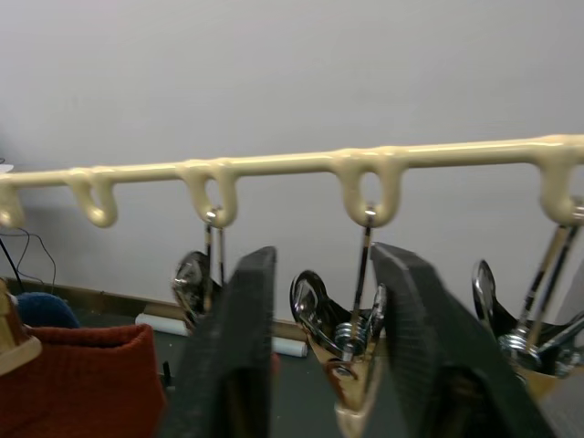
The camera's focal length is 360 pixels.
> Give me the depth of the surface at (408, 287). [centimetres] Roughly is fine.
8cm
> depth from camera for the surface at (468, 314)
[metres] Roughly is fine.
0.07m
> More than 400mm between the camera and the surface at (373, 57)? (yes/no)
yes
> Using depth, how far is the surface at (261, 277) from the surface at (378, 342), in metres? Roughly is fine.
0.04m
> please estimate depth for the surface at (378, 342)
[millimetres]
93mm
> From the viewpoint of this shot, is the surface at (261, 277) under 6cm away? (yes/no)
no
